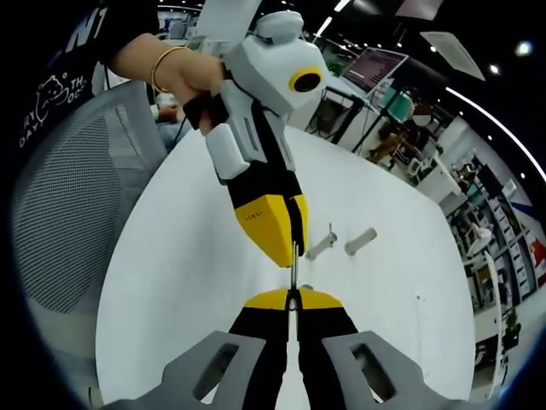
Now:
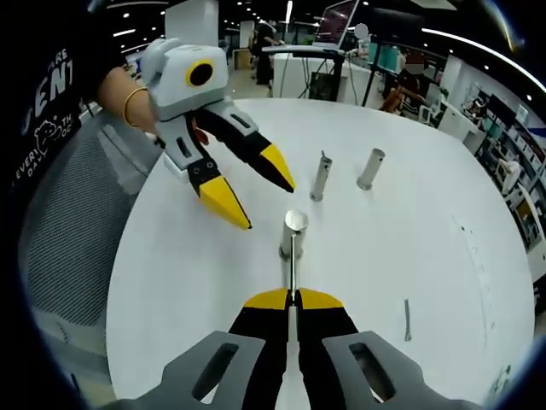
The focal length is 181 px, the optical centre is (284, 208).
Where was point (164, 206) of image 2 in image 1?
[168, 225]
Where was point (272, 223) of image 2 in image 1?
[272, 273]
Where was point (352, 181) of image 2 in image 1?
[342, 245]
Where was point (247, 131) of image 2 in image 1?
moved
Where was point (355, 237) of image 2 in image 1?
[334, 295]
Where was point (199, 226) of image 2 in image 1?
[205, 260]
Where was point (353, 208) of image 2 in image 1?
[337, 270]
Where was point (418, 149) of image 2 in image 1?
[402, 216]
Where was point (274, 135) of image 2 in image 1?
hidden
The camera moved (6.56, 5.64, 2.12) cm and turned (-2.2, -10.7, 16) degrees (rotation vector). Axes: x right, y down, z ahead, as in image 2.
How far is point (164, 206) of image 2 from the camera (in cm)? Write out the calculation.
In image 1: (168, 225)
Lens distortion: too large to triangulate
Depth ≈ 22.0 cm
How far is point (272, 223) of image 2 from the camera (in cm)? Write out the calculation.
In image 1: (272, 273)
Lens distortion: small
With the camera's turn undone = (272, 273) rotated by (2.2, 10.7, -16) degrees = (323, 262)
Parallax in x = 323 − 272 = 51 px
Pixels from centre = 323 − 284 = 39 px
Depth = (focal length × move right − pixels from centre × move ahead) / parallax = (181 × 6.56 − 39 × 2.12) / 51 = (1187.36 − 82.68) / 51 = 1104.68 / 51 = 21.7 cm
